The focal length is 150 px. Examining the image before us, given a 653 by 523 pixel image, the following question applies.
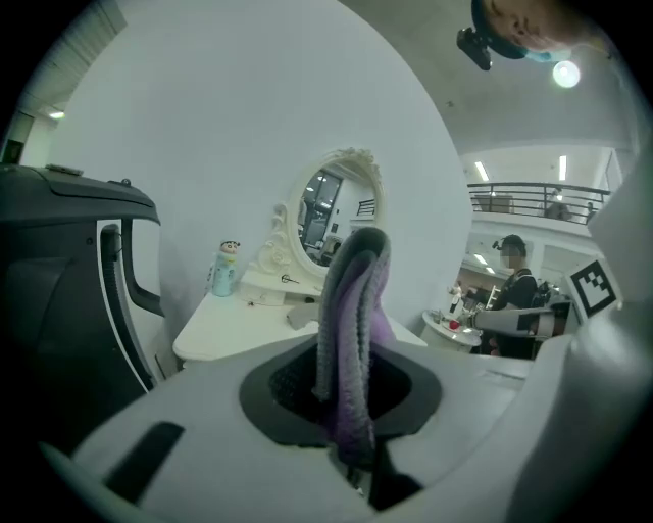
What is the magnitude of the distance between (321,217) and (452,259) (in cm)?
152.0

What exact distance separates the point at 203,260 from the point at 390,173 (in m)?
1.068

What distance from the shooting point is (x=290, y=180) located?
615 millimetres

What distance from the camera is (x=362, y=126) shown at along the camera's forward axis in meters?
0.678

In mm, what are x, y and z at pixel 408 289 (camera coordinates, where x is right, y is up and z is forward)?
(624, -236, 1135)

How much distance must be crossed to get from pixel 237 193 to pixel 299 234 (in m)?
0.328

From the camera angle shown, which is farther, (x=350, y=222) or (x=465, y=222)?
(x=465, y=222)

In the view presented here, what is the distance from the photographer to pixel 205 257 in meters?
0.536

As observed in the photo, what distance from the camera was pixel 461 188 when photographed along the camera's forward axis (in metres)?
1.263

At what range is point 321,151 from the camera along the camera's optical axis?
63.5cm

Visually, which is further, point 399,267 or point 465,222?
point 465,222

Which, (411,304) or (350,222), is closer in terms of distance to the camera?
(350,222)

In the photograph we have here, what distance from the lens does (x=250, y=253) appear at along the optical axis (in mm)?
617

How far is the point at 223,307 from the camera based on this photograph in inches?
17.87

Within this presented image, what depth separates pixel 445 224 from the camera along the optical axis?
1.206 meters

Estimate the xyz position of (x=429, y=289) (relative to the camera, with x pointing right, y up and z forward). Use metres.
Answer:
(0.927, -0.279, 1.287)

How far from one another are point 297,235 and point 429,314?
4.363 feet

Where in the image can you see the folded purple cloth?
(354, 306)
